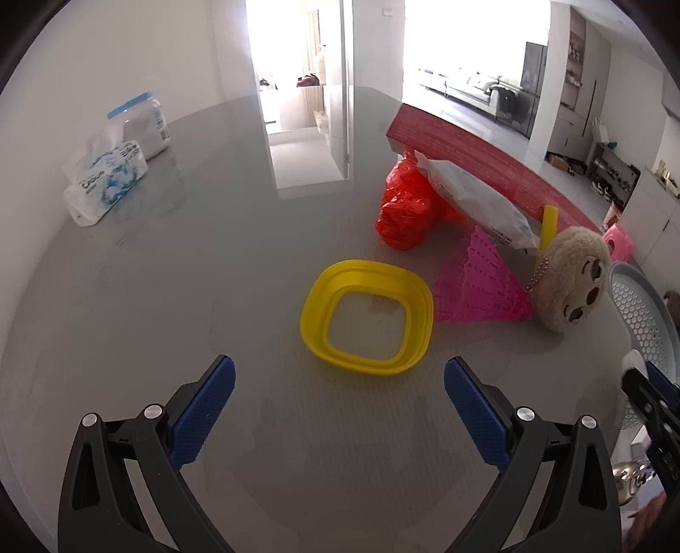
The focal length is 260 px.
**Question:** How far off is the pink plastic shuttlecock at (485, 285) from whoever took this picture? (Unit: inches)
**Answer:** The camera is 5.2 inches from the pink plastic shuttlecock at (485, 285).

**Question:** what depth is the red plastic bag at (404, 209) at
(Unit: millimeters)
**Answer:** Estimated at 145 millimeters.

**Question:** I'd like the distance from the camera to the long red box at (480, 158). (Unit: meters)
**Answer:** Roughly 0.161 meters from the viewpoint.

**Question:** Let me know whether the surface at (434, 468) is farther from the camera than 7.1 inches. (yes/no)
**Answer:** No.

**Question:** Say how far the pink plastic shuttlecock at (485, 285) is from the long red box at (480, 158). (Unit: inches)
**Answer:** ~4.1 inches

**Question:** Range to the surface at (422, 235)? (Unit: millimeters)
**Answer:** It's roughly 176 millimeters from the lens.

